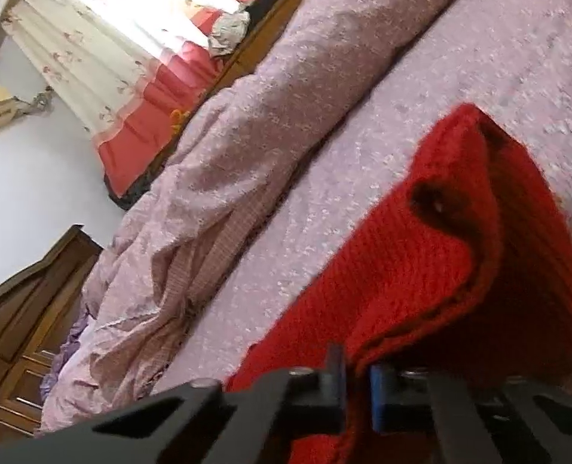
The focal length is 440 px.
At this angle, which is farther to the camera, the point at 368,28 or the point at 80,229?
the point at 80,229

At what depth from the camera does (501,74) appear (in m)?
0.324

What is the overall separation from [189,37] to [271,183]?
7.635 ft

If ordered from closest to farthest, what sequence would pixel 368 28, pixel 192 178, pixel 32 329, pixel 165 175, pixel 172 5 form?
pixel 368 28
pixel 192 178
pixel 165 175
pixel 32 329
pixel 172 5

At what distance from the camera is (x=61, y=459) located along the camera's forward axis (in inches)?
2.27

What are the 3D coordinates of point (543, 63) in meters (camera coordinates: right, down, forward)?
(0.184, -0.128, 0.270)

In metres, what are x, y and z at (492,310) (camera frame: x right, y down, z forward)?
(0.059, 0.023, 0.116)

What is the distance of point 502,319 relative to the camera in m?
0.117

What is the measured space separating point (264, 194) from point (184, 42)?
2.317 meters

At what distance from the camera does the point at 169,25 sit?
2.559m

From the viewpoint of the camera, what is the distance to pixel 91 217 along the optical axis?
2464 millimetres

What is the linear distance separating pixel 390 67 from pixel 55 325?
1.666 m

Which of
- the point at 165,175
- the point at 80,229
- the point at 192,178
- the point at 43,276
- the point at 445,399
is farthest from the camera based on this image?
the point at 80,229

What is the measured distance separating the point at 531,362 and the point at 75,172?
2.919 m

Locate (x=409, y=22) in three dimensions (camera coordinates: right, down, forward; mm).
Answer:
(171, -310, 583)

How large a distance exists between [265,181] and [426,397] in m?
0.619

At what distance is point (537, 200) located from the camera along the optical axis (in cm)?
12.7

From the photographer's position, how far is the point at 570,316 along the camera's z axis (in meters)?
0.116

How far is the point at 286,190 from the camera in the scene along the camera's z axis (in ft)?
2.361

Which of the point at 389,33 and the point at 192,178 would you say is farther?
the point at 192,178

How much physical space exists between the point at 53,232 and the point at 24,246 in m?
0.234

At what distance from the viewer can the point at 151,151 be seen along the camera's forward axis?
263.9 centimetres

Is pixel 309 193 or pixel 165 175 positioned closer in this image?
pixel 309 193
